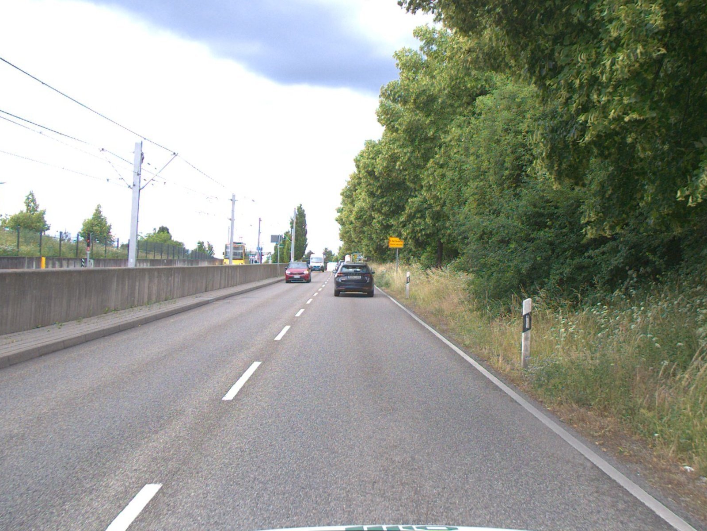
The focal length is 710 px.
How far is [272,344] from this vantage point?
13.4 metres

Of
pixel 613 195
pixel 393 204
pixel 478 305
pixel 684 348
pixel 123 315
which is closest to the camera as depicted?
pixel 684 348

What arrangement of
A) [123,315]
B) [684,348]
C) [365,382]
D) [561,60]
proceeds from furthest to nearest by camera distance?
[123,315] → [365,382] → [684,348] → [561,60]

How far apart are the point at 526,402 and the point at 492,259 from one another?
7709 millimetres

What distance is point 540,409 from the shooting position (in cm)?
770

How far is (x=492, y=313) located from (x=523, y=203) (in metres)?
2.61

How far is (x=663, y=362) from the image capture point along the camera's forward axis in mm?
7932

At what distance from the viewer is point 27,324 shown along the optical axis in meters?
12.9

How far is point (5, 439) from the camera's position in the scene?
20.5 ft

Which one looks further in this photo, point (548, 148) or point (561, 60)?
point (548, 148)

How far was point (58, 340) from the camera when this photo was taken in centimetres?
1229

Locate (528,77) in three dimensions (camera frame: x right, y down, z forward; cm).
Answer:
(207, -212, 841)

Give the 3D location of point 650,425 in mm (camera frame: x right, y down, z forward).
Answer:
(2887, 1478, 6890)

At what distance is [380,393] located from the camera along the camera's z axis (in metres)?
8.51

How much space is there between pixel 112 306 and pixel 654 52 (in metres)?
14.4

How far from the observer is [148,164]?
37496mm

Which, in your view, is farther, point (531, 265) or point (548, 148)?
point (531, 265)

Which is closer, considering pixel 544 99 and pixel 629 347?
pixel 544 99

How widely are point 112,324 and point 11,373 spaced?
18.7ft

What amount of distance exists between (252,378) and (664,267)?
8.60 m

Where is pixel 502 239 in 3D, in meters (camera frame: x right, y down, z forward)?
(3.27, -0.55, 15.56)

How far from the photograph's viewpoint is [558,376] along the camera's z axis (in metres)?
8.61

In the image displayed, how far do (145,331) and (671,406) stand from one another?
1170cm
